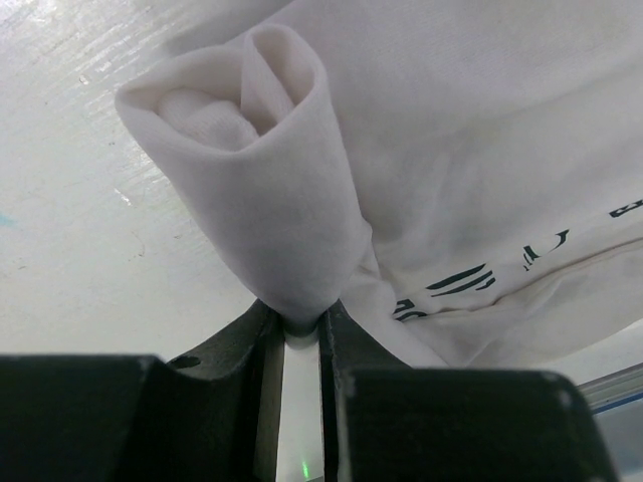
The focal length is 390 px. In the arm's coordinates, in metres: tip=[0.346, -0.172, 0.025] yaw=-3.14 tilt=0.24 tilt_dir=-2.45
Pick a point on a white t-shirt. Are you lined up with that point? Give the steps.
White t-shirt: at (423, 161)
Spot straight below the gripper: (304, 290)
Gap right in the image ~ 0.044 m
Gap up in the image ~ 0.045 m
Image right, in the arm's axes = (cos(yaw), sin(yaw)) = (cos(-3.14), sin(-3.14)) = (-1.000, -0.002)
Image up, in the arm's axes = (-sin(yaw), cos(yaw)) = (0.002, -1.000)
Move = gap right * image right + gap up * image up = 0.044 * (-1.000, -0.002) + 0.045 * (0.002, -1.000) = (-0.044, -0.045) m
Target = tip + move = (0.346, -0.172) + (-0.044, -0.045) = (0.302, -0.217) m
Distance to move = sqrt((-0.044)**2 + (-0.045)**2) = 0.063 m
Lined up (within 0.02 m)? 0.063 >= 0.02, so no
